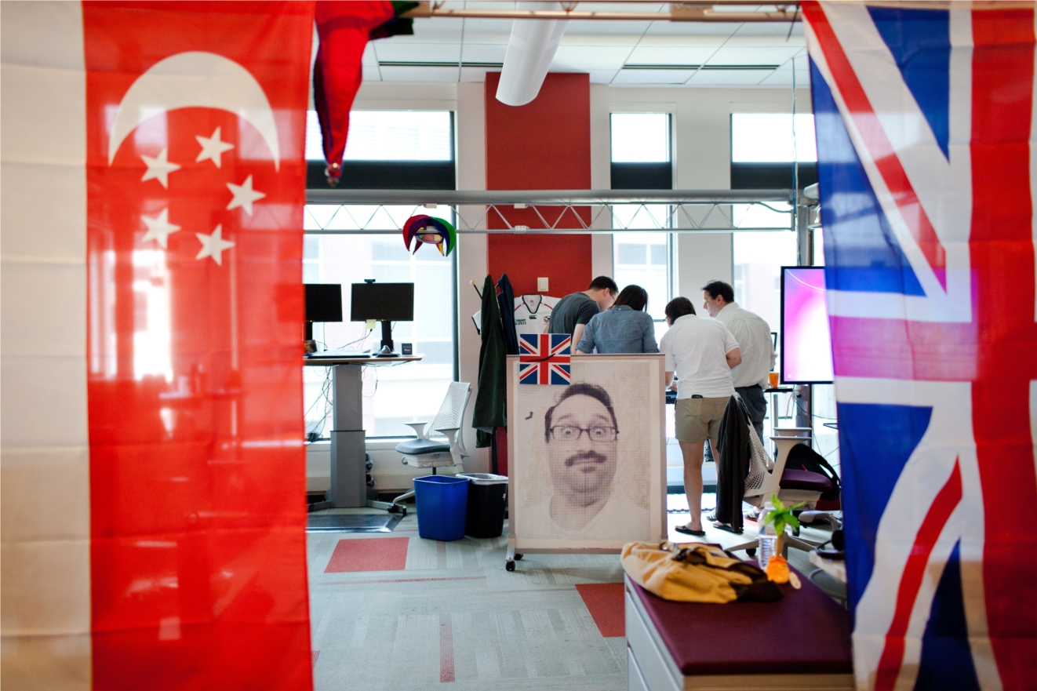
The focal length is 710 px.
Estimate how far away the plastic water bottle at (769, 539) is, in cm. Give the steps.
Edge pixels: (767, 502), (765, 567)
True span ~ 22.7 cm
Span in the image = sqrt((767 - 765)**2 + (567 - 502)**2) = 65 px
Depth = focal length * true span / span in the image = 710 * 22.7 / 65 = 248.0 cm
